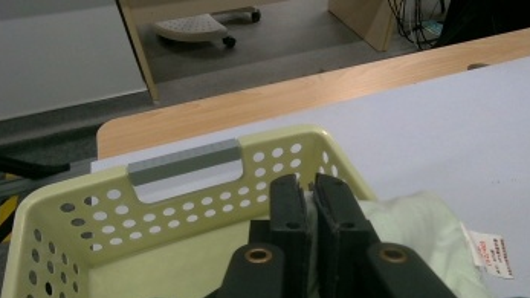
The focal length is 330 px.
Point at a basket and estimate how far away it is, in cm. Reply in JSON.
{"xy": [55, 222], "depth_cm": 22.2}
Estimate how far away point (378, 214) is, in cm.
11.7
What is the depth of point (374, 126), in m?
0.380
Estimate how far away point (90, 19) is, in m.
1.105
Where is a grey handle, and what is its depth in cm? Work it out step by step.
Position in the image: (184, 162)
Edge pixels: (130, 175), (240, 148)
Span in pixels = sqrt((240 - 130)**2 + (175 - 148)**2) = 113 px
Real span ~ 7.8 cm
Distance from the camera = focal length * real span / span in pixels = 330 * 7.8 / 113 = 22.8 cm
